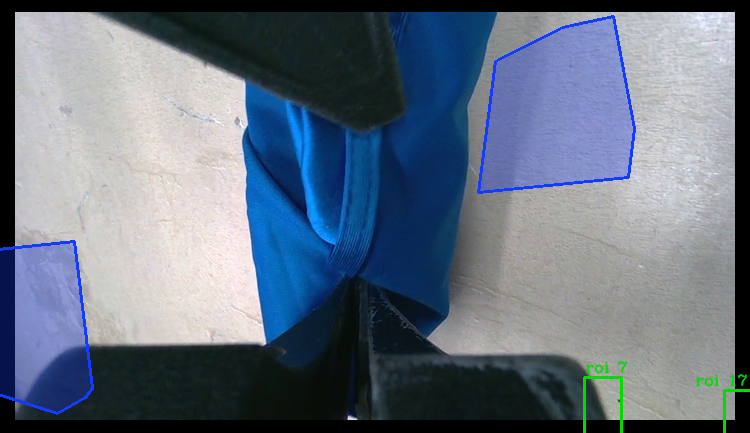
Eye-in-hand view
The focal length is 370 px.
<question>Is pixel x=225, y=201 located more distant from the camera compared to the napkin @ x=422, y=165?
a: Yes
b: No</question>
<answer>a: Yes</answer>
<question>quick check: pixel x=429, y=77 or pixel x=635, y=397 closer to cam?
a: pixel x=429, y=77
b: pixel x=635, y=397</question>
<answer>a: pixel x=429, y=77</answer>
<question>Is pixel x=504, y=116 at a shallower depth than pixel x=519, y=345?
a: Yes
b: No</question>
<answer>a: Yes</answer>
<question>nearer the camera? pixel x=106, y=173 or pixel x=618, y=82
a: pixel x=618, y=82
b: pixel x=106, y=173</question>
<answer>a: pixel x=618, y=82</answer>
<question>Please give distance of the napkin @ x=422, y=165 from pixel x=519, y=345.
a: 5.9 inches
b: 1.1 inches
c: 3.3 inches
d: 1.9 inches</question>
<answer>c: 3.3 inches</answer>
